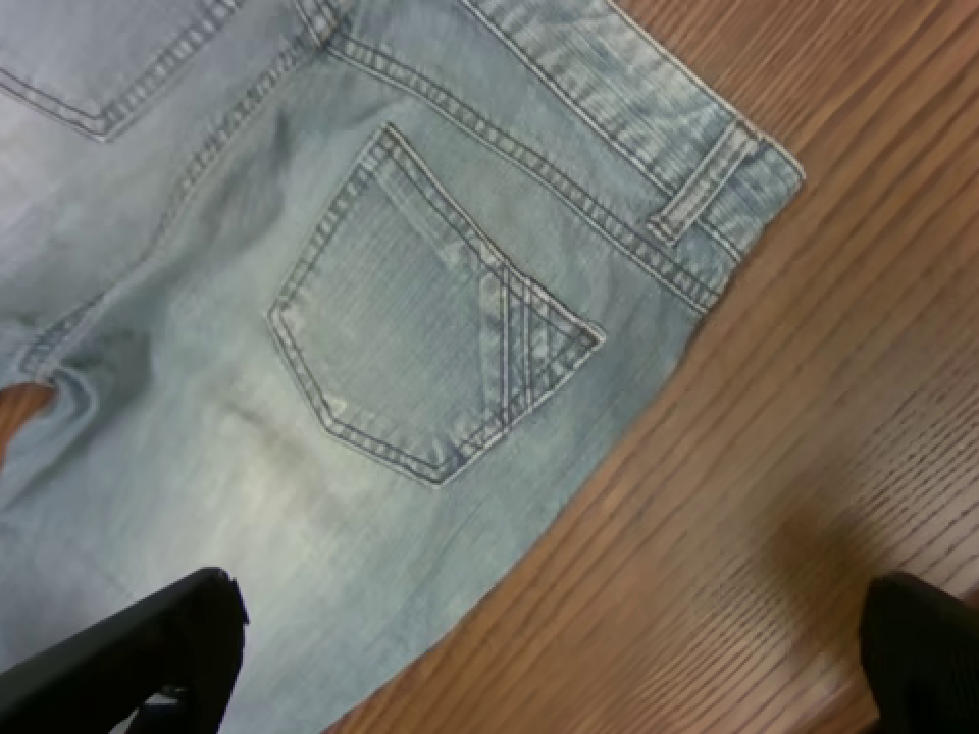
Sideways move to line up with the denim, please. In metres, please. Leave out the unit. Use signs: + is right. -0.096
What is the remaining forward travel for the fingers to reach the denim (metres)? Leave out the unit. 0.229
